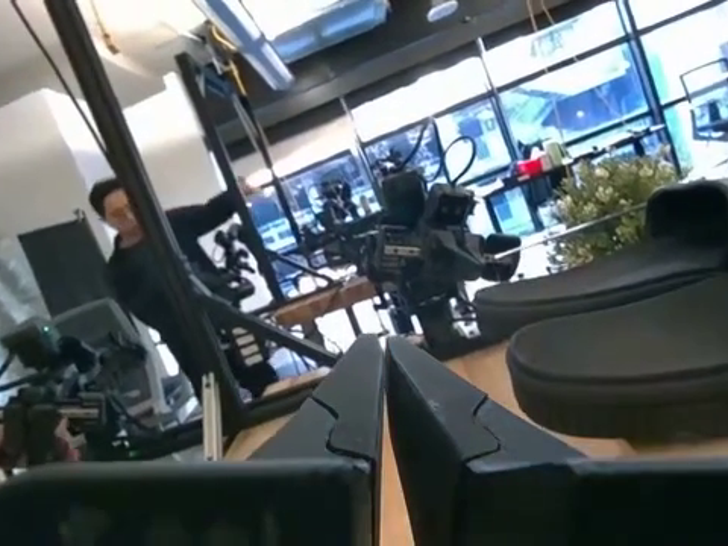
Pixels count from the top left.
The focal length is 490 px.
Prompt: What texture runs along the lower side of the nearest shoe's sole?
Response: The lower side of the sole has fine ridges running along it.

Prompt: Distance from the point at (305, 313) to the point at (584, 120)? Answer in m. Just the number.
Response: 3.33

Prompt: Estimate the camera's range to the black slides near (683, 334). Answer in m. Just the number.
Response: 0.20

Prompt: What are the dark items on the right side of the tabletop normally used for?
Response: They are footwear, normally worn on the feet for walking around.

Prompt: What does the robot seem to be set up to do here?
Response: It seems to be set up to handle the pair of dark slip-on shoes on the table, though the gripper isn't holding one.

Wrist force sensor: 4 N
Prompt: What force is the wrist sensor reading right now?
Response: 4 N

Prompt: For this image, determine the depth of the point at (584, 120). Answer in m. Just the number.
Response: 4.13

